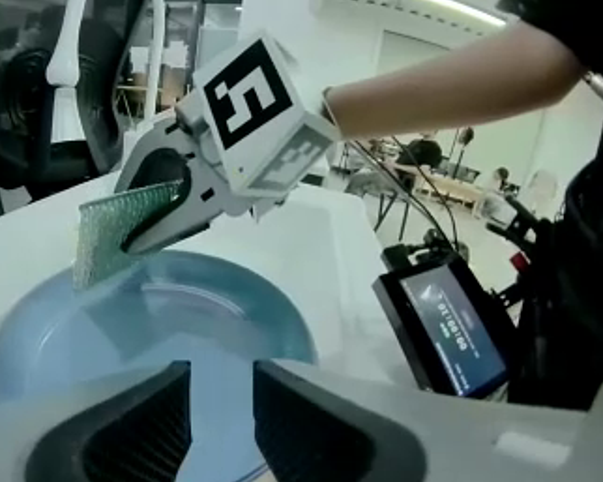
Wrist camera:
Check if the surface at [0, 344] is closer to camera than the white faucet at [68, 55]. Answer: yes
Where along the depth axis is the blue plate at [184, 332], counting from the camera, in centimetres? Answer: Looks like 23.5 centimetres.
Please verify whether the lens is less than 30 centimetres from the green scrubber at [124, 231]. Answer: yes
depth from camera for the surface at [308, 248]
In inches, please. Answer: Approximately 17.0 inches.
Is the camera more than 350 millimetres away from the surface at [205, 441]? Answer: no
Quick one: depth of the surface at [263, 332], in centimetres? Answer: 25.2 centimetres.
